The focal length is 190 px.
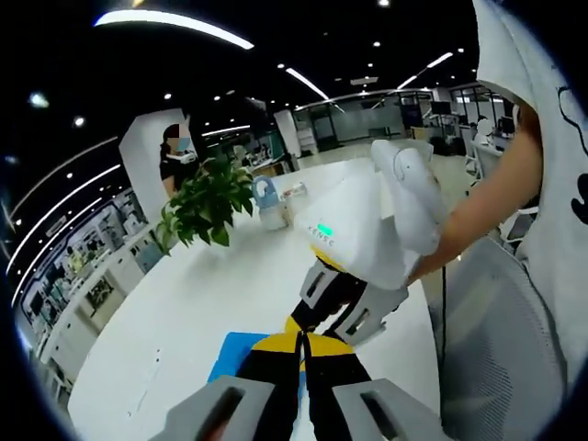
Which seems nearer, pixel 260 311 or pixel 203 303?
pixel 260 311

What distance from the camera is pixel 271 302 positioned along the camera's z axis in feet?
1.378

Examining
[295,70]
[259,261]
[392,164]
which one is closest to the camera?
[392,164]

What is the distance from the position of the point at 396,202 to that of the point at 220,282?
57.2 cm

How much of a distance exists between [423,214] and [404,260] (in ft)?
0.101

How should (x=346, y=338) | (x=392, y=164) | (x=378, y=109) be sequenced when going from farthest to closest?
1. (x=378, y=109)
2. (x=346, y=338)
3. (x=392, y=164)

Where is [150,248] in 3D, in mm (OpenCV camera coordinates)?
(-2804, 214, 2714)

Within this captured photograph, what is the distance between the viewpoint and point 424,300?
30.1 cm

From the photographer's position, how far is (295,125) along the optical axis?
15.920 feet

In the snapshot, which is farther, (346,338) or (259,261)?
(259,261)

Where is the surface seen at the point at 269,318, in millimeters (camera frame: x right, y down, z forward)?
(-73, 174, 383)

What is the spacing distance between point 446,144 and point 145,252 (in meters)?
6.727

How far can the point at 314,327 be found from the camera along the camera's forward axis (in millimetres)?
172

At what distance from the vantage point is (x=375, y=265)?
87mm

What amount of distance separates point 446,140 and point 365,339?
5131 millimetres

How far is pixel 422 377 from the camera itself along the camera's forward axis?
18.9cm

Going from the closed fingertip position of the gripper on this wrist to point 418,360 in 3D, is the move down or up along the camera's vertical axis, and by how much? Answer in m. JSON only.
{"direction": "down", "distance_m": 0.132}

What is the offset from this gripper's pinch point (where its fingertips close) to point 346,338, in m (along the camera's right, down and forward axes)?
(0.032, 0.025, 0.026)

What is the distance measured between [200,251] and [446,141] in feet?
16.818

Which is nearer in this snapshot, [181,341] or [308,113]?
[181,341]

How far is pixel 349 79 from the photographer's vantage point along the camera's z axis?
12.344 feet

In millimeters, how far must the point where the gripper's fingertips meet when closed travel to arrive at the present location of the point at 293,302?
302

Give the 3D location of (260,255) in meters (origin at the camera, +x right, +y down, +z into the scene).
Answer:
(-0.139, 0.061, 0.607)

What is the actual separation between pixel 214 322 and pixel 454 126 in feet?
17.366

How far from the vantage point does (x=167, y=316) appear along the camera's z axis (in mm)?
455

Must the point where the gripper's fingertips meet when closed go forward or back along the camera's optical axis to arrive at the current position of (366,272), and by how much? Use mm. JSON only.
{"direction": "back", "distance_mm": 29}

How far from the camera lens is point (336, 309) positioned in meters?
0.173
